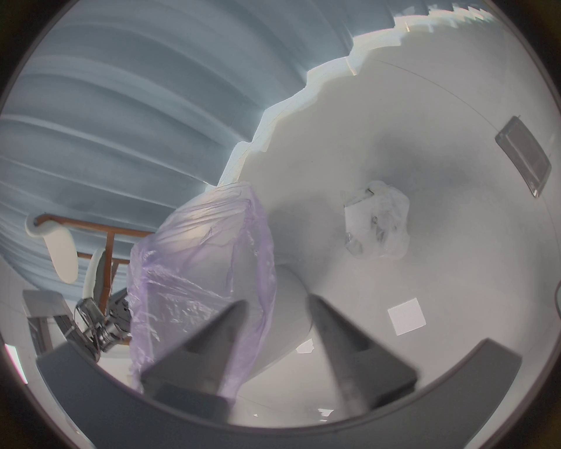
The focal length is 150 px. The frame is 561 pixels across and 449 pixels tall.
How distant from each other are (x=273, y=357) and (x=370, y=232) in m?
0.20

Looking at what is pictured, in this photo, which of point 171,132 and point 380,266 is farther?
point 171,132

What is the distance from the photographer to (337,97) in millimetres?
293

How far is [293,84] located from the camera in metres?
0.33

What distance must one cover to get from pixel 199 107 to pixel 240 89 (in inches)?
5.88

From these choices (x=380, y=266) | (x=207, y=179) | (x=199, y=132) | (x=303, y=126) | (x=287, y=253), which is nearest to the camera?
(x=380, y=266)

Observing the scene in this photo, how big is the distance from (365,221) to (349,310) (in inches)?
5.83

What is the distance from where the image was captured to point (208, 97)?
1.029 feet

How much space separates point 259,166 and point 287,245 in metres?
0.27

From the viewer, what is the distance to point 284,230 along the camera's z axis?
32.3 centimetres

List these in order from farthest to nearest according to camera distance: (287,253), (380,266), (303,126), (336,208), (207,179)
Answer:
1. (207,179)
2. (303,126)
3. (287,253)
4. (336,208)
5. (380,266)

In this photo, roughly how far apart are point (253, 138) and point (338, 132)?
32.1 cm

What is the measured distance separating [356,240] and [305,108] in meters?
0.41

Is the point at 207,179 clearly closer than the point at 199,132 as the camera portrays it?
No

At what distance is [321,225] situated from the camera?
26.9 cm

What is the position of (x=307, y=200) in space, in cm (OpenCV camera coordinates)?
(5.5, -4.7, 30.0)

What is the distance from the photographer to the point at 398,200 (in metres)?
0.15

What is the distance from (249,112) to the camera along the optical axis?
414 millimetres

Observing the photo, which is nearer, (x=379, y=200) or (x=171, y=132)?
(x=379, y=200)

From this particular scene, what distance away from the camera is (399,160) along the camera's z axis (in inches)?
7.53

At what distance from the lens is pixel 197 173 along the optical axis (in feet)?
1.59

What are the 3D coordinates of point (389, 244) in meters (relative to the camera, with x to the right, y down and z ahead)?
(0.133, 0.024, 0.157)

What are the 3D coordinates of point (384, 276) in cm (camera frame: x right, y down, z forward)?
(14.9, 7.4, 18.2)
